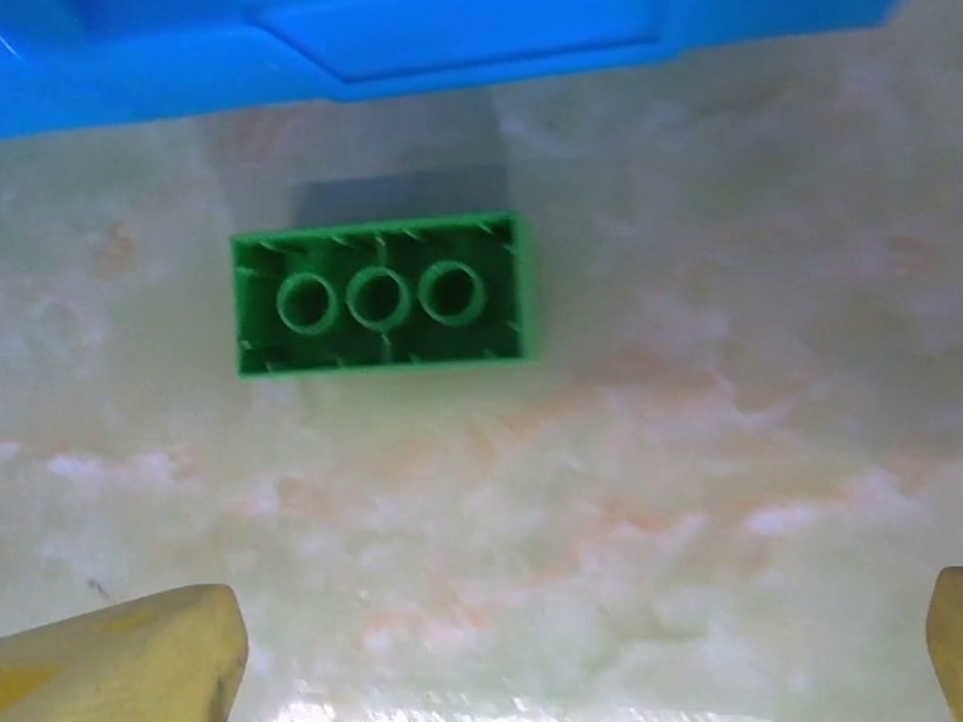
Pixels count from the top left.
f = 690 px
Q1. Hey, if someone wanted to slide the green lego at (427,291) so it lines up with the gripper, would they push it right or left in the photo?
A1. right

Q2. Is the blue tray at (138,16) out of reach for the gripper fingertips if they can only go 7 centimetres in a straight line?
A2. yes

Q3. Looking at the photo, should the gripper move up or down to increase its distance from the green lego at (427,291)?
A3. down

